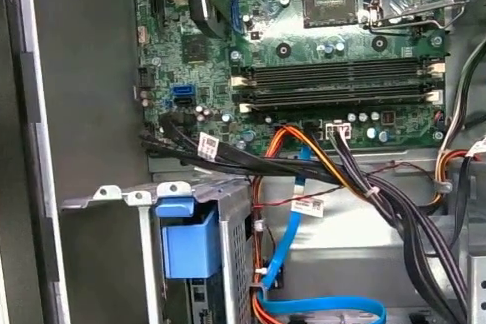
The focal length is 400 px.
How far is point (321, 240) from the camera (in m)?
0.349
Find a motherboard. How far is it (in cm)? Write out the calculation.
Pixel: (259, 37)
Edges: (139, 50), (445, 50)
Size in pixels = 445 - 139 = 306 px
Physical size: about 24.5 cm
Distance = focal length * physical size / size in pixels = 400 * 24.5 / 306 = 32.0 cm
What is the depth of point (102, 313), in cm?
25.5
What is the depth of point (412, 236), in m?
0.240
